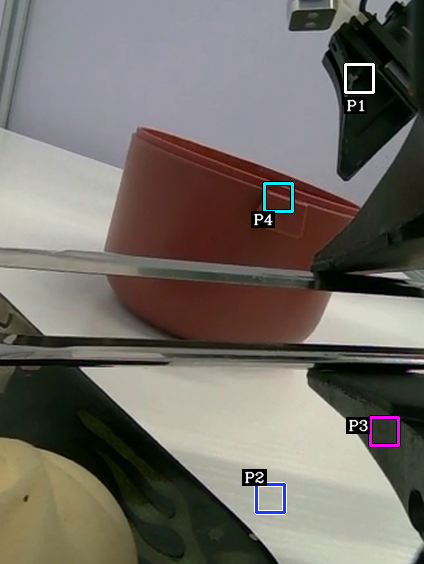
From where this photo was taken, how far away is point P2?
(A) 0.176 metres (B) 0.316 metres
(A) 0.176 metres
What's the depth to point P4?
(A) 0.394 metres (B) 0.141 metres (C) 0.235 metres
(C) 0.235 metres
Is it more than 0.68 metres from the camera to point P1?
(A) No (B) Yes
(A) No
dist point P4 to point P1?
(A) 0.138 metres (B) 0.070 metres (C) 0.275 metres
(C) 0.275 metres
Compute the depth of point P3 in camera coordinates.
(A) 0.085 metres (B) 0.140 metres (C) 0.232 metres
(A) 0.085 metres
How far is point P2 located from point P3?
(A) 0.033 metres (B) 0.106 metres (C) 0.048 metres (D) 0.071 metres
(B) 0.106 metres
